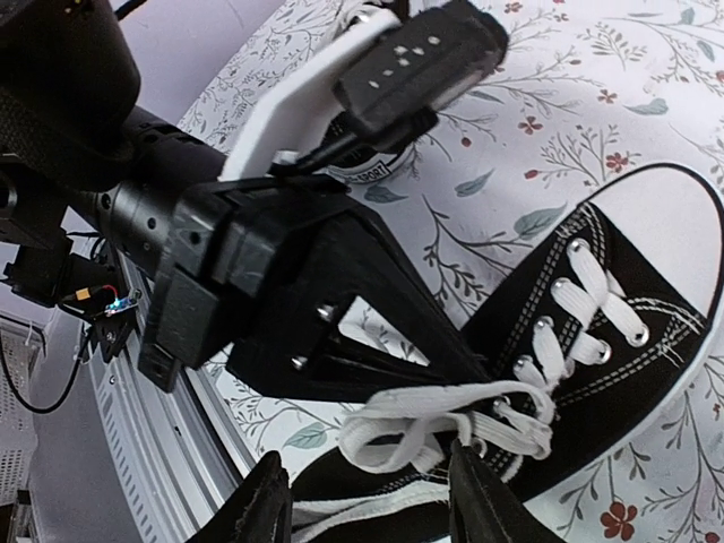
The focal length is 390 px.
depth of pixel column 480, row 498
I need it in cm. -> 7 cm.
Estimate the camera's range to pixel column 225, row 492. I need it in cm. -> 22 cm.
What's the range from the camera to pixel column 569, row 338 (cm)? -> 12 cm.
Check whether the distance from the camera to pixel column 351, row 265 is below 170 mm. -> Yes.
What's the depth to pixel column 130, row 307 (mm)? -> 362 mm.
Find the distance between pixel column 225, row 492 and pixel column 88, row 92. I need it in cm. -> 25 cm.
